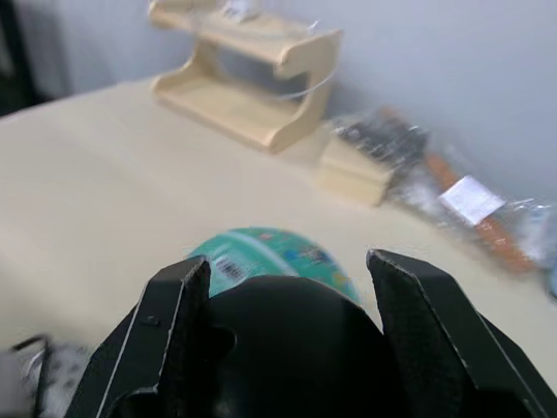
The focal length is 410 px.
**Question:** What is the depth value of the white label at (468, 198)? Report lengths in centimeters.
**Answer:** 54 cm

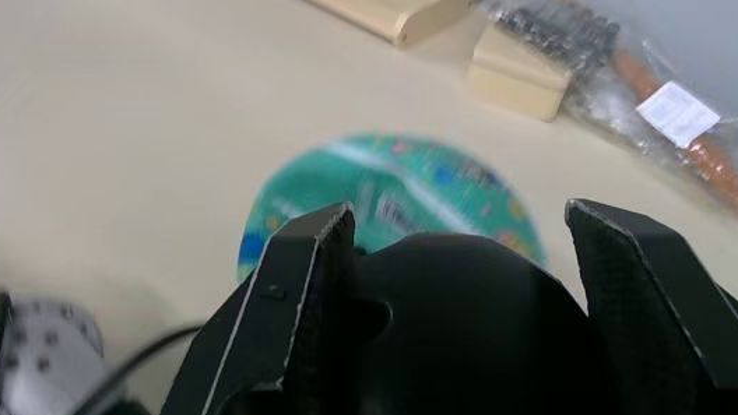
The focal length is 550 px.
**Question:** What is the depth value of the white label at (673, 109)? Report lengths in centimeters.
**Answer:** 54 cm

